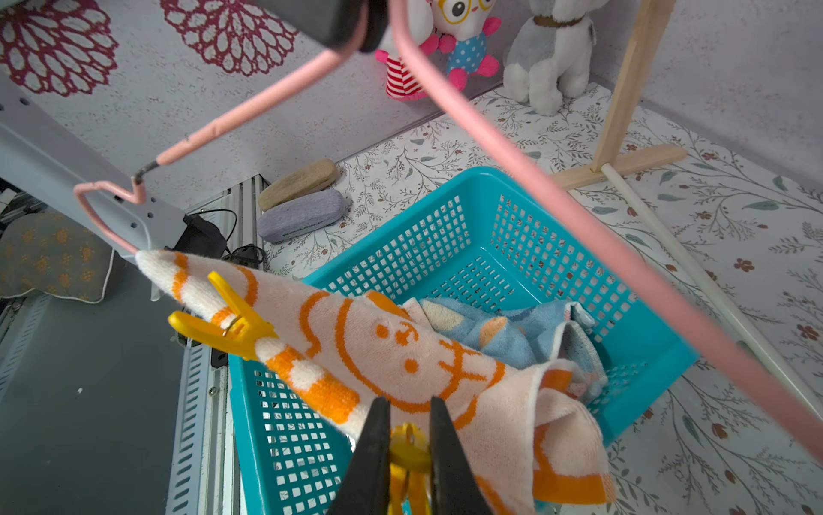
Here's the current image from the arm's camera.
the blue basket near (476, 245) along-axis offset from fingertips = 309 mm
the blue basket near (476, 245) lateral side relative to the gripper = Right
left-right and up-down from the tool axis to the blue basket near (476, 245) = 93 mm to the right, then 87 mm down
